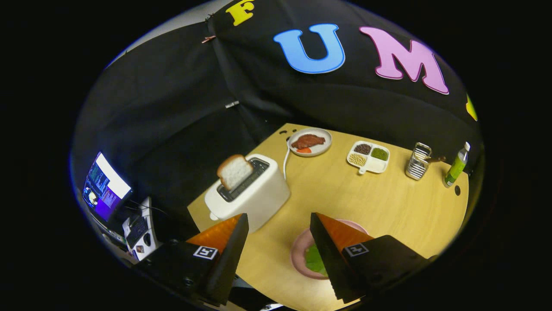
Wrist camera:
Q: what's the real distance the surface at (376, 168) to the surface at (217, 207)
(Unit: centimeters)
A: About 49.7 centimeters
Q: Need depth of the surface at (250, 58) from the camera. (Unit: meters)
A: About 0.606 meters
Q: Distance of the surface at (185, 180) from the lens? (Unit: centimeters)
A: About 79.2 centimeters
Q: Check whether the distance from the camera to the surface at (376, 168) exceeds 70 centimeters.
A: No
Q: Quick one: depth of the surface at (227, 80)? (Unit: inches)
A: About 30.5 inches
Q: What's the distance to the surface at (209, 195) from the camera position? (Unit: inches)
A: About 12.3 inches
